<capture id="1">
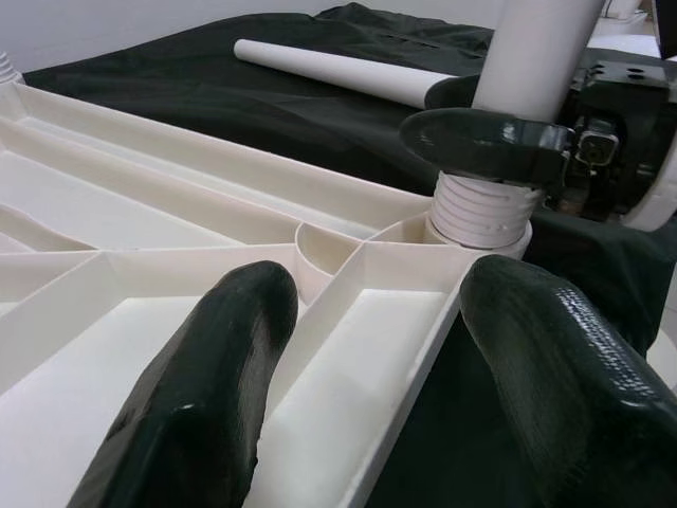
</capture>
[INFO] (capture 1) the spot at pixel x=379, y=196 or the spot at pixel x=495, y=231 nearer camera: the spot at pixel x=495, y=231
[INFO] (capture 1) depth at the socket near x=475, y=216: 197 mm
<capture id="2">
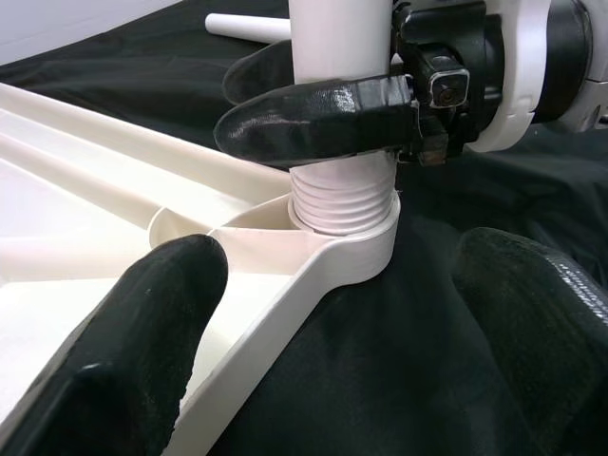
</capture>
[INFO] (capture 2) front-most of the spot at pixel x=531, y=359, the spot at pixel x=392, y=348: the spot at pixel x=531, y=359
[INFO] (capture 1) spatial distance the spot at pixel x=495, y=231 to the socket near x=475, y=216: 13 mm
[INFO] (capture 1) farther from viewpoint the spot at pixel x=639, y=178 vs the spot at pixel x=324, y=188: the spot at pixel x=324, y=188
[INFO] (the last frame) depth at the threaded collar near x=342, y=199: 157 mm
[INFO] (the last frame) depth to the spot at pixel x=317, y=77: 125 mm
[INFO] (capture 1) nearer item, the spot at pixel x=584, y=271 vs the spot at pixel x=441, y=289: the spot at pixel x=441, y=289
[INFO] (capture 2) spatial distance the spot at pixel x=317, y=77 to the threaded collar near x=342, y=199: 51 mm
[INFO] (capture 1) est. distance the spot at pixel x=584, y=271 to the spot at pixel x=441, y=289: 94 mm
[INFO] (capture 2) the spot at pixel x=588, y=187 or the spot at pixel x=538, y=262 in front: the spot at pixel x=538, y=262
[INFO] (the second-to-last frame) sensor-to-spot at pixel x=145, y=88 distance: 398 mm
